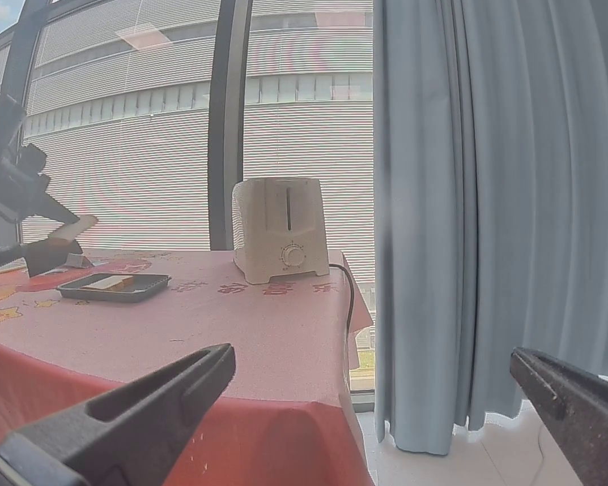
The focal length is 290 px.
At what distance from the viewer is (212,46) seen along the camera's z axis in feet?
3.54

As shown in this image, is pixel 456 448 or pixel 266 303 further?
pixel 456 448

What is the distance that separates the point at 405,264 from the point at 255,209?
1.762 feet

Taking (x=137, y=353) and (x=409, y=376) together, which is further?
(x=409, y=376)

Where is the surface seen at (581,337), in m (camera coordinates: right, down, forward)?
(1.066, 0.424, 0.835)

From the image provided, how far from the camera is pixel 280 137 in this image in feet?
3.50

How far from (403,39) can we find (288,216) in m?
0.69

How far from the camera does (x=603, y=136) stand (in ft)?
2.23

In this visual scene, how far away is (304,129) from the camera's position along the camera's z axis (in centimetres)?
104.4

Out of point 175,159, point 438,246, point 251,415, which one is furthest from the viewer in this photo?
point 175,159

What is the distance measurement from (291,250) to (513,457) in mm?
1071

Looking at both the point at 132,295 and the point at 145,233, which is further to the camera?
the point at 145,233

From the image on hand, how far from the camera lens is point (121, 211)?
1.26 meters

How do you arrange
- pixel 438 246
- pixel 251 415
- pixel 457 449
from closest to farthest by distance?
pixel 251 415 → pixel 438 246 → pixel 457 449

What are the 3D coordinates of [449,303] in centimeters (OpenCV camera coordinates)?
(41.6, 18.8, 79.1)

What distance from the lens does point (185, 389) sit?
85mm

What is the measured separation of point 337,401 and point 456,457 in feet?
3.42

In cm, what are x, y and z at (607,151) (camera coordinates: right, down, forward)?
(109.0, -31.1, 68.3)

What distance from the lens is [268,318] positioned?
32.8cm

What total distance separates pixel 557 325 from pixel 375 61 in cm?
115.5

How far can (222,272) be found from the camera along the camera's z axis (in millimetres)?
549

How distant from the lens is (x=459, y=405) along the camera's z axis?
908 millimetres

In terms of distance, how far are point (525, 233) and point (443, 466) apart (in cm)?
84.4
